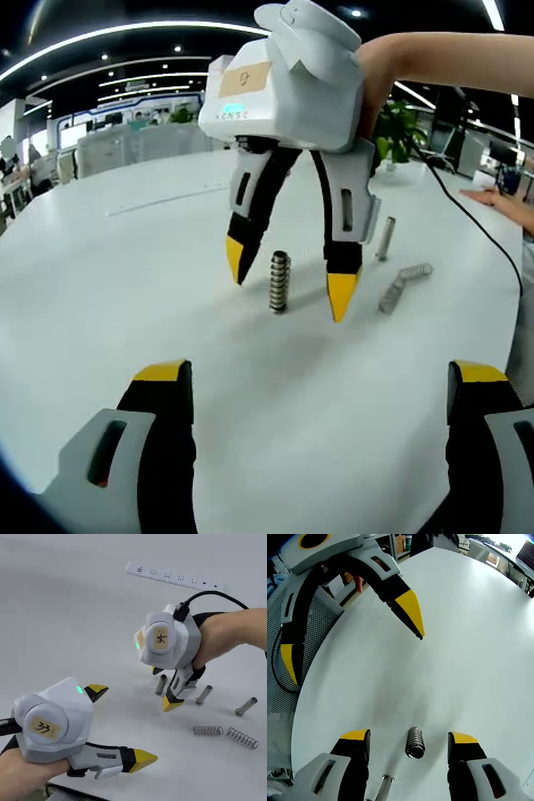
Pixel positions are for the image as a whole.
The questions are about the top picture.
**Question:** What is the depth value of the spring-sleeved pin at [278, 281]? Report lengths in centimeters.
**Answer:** 18.9

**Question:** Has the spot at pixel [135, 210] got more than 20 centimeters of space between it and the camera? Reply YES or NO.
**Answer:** YES

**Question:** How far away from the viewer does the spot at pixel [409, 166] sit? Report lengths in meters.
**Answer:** 1.158

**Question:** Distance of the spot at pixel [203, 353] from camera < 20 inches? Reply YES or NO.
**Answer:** YES

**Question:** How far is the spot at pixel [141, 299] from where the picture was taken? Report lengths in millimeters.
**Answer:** 218

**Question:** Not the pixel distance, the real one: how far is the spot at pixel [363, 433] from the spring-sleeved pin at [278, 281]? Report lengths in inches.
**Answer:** 5.1

